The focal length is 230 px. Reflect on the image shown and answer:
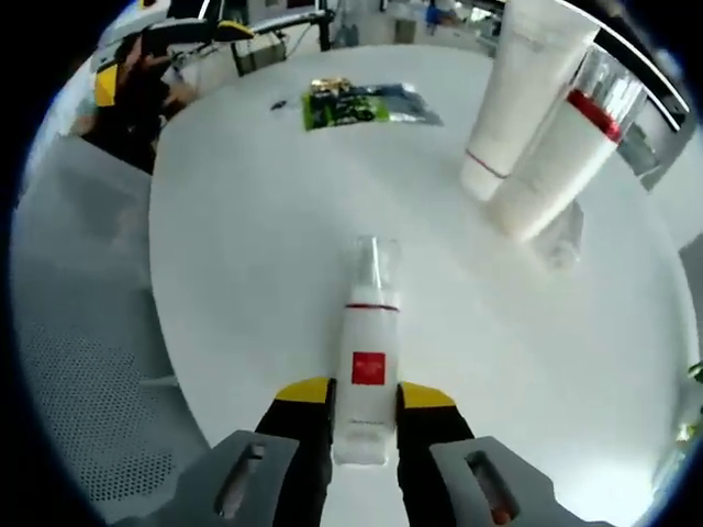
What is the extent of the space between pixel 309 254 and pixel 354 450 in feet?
0.393

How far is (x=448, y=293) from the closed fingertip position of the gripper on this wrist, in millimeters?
62

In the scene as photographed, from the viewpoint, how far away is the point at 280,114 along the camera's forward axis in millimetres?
228

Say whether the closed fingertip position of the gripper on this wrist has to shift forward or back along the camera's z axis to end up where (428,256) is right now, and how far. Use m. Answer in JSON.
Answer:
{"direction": "forward", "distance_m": 0.025}

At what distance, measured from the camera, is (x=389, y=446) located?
8.4 centimetres

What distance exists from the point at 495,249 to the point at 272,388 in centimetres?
18.0

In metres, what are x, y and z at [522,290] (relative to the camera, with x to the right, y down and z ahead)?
(0.116, 0.012, 0.144)

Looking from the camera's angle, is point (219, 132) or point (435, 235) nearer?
point (435, 235)

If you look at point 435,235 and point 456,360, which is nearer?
point 456,360

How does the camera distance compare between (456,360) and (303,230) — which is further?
(303,230)

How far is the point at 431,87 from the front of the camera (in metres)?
0.276

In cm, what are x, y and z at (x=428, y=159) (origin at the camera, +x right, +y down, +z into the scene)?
(5.9, -10.7, 19.2)

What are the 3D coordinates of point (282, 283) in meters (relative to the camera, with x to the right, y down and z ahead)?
(-0.053, 0.006, 0.143)

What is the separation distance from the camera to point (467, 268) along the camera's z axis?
150 mm

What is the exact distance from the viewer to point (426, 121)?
0.222 m

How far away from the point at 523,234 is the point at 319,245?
0.505 ft

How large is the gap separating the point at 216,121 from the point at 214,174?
0.152 meters

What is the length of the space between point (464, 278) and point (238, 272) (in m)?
0.154

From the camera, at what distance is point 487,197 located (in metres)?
0.171

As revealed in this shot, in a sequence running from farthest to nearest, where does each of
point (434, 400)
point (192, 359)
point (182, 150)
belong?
point (182, 150), point (192, 359), point (434, 400)

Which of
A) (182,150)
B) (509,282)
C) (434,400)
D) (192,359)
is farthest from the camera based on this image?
(182,150)

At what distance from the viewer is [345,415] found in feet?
0.288

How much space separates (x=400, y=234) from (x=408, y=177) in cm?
5.9

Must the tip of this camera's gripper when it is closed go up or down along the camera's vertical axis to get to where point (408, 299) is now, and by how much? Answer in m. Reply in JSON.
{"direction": "up", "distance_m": 0.040}

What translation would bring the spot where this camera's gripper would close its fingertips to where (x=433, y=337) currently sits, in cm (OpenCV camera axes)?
(2.9, -1.8, 0.4)

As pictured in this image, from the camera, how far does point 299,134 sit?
8.14 inches

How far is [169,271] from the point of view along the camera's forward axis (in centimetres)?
14.5
